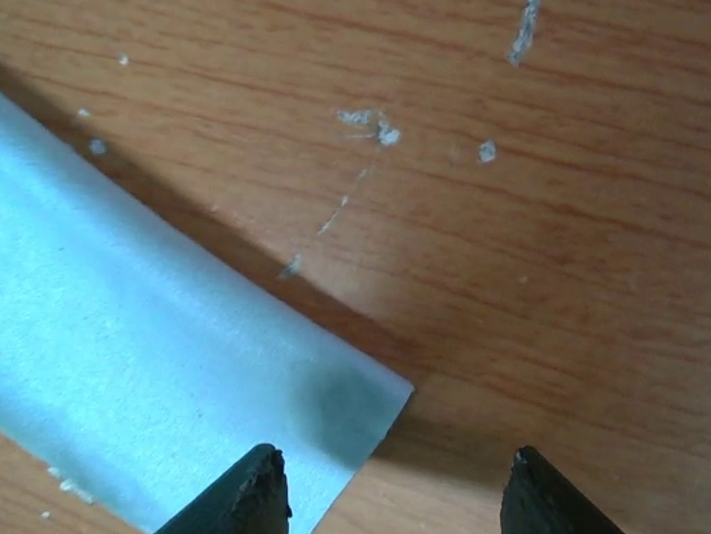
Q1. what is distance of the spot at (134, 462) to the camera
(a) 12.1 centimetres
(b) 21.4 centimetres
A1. a

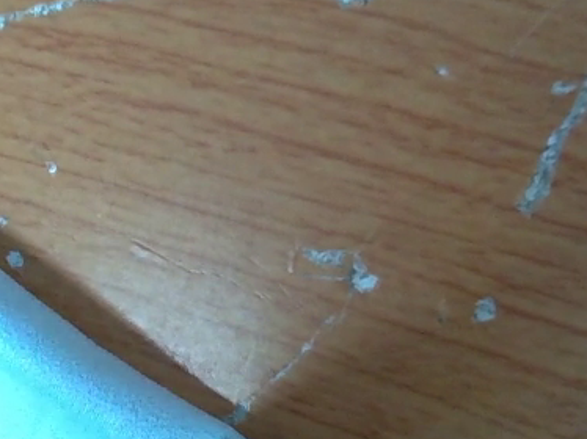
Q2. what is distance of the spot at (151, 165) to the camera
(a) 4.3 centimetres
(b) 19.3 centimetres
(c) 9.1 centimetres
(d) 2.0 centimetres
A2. c

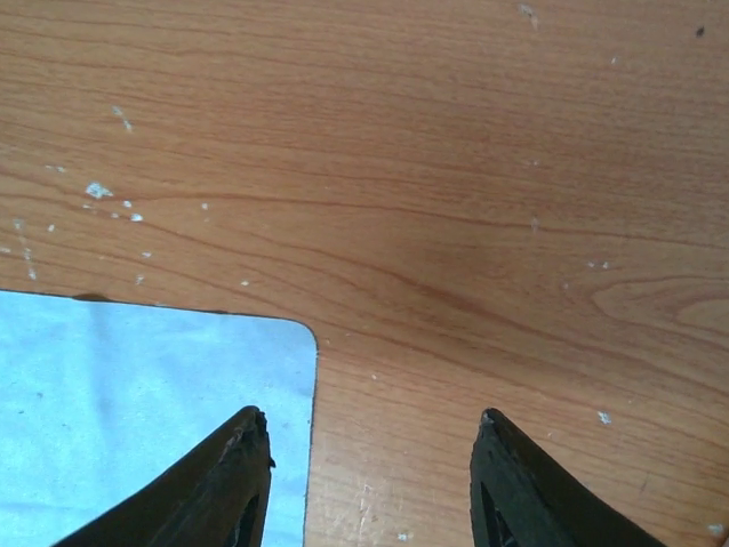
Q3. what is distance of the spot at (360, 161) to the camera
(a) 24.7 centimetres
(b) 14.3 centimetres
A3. b

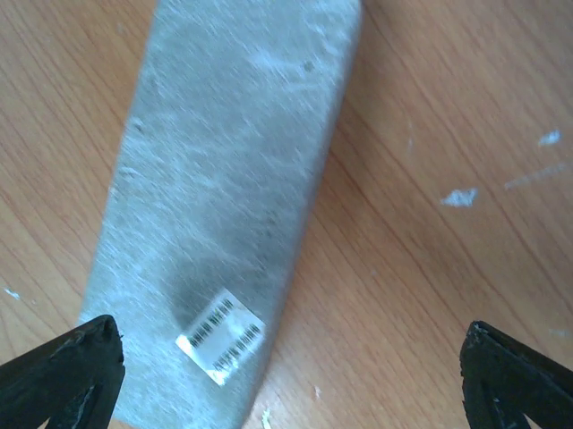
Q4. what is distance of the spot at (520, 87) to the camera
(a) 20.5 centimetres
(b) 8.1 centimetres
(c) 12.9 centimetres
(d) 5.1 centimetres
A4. c

